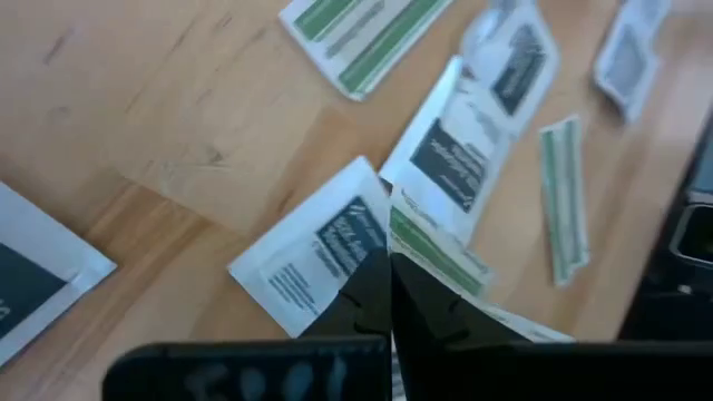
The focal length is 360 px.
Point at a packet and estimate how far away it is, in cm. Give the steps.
Pixel: (293, 271)
Opposite edges: (259, 303), (384, 194)
Apparent size = √((384 - 259)² + (303 - 194)²) = 166 px
Real size ≈ 5.5 cm
Distance from the camera = focal length · real size / apparent size = 360 · 5.5 / 166 = 11.9 cm
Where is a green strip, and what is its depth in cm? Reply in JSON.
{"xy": [404, 228], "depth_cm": 13.6}
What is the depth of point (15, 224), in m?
0.078
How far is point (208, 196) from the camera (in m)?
0.099
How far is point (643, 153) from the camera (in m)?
0.234
